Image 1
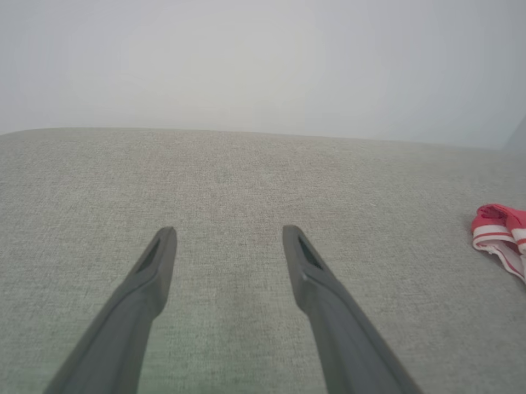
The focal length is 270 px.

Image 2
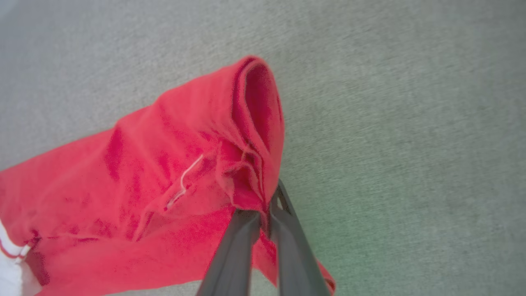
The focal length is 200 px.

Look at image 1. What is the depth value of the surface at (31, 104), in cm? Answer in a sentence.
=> The depth of the surface at (31, 104) is 43.9 centimeters.
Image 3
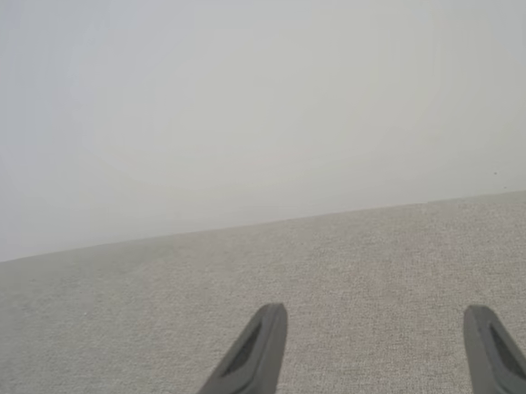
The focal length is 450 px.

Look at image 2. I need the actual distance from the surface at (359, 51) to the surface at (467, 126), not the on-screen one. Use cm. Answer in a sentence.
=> The segment joining the surface at (359, 51) and the surface at (467, 126) has a length of 7.8 centimeters.
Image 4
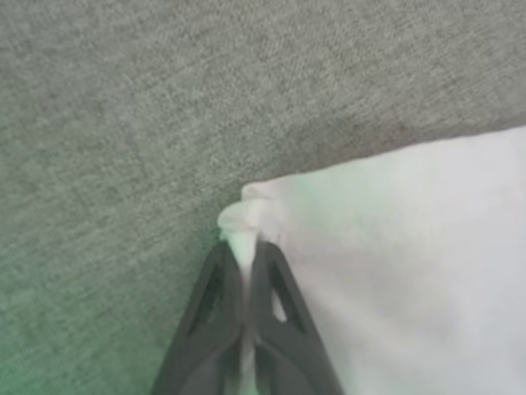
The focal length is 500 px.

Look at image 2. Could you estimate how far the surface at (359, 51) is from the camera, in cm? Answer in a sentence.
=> The photo places the surface at (359, 51) at a depth of 12.8 centimeters.
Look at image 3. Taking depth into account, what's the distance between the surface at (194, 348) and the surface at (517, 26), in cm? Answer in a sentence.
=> distance from the surface at (194, 348) to the surface at (517, 26) is roughly 51.9 centimeters
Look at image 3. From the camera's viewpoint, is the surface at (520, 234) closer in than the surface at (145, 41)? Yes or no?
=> Yes.
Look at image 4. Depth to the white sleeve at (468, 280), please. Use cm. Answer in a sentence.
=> Relative to the camera, the white sleeve at (468, 280) sits at a depth of 12.0 centimeters.
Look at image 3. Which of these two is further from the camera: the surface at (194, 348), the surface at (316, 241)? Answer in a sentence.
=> Seen from the camera, of the surface at (194, 348) and the surface at (316, 241) the further one is the surface at (316, 241).
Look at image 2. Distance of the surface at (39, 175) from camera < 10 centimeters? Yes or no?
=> No.
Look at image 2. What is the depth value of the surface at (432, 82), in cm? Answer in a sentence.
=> Looking through the camera, the surface at (432, 82) is about 11.8 centimeters away.
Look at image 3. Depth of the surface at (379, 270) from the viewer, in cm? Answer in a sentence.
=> The camera sees the surface at (379, 270) at a depth of 34.9 centimeters.
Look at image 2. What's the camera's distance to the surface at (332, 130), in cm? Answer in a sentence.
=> The surface at (332, 130) appears at a camera distance of 13.2 centimeters.
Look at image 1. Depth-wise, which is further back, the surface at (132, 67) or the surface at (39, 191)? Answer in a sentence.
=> Of the surface at (132, 67) and the surface at (39, 191), the one farther from the camera is the surface at (132, 67).
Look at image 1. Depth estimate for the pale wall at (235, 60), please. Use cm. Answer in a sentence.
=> The pale wall at (235, 60) sits 46.1 centimeters from the camera.
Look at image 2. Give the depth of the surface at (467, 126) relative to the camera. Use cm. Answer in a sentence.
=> The distance from the camera to the surface at (467, 126) is 11.5 centimeters.
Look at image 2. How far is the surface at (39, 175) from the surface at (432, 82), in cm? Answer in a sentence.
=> The actual distance between the surface at (39, 175) and the surface at (432, 82) is close to 32.1 centimeters.
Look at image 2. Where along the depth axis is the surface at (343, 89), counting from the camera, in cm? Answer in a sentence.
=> The photo places the surface at (343, 89) at a depth of 13.0 centimeters.
